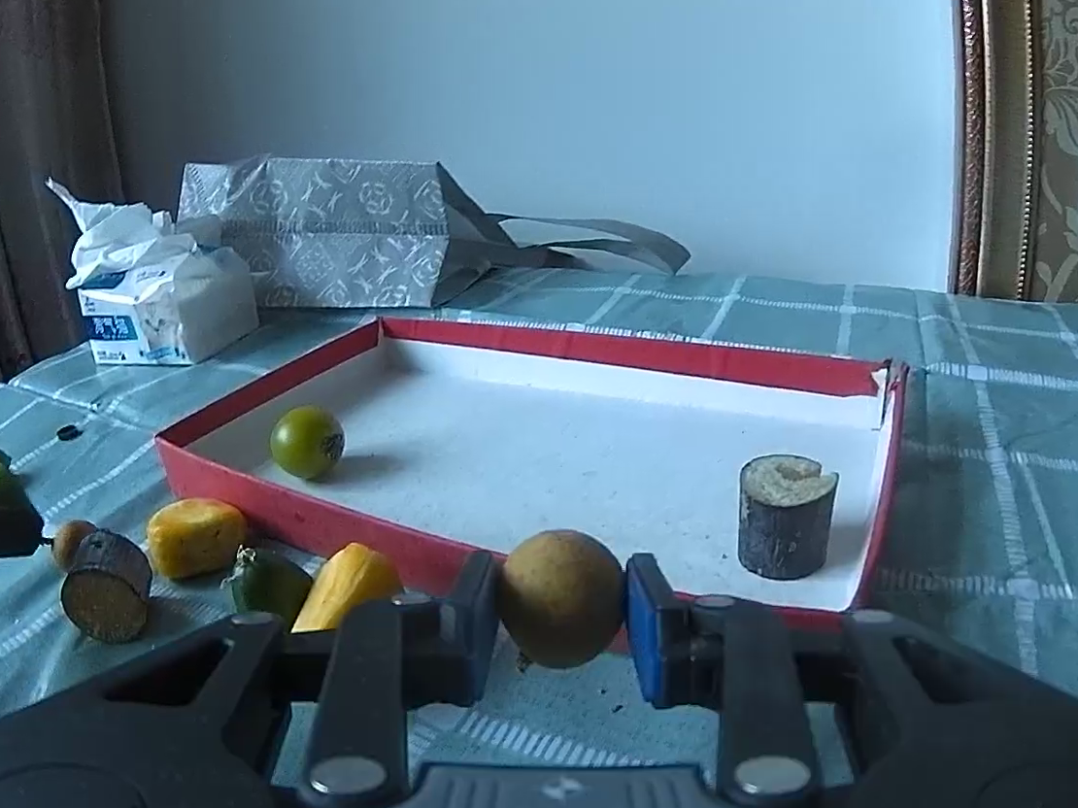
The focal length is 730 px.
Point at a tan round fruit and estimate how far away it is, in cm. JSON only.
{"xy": [561, 582], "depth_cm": 12.4}
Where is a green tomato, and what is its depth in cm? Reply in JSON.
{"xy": [307, 437], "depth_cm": 31.7}
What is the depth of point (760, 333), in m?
0.47
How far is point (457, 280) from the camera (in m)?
0.58
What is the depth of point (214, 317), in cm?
51.9
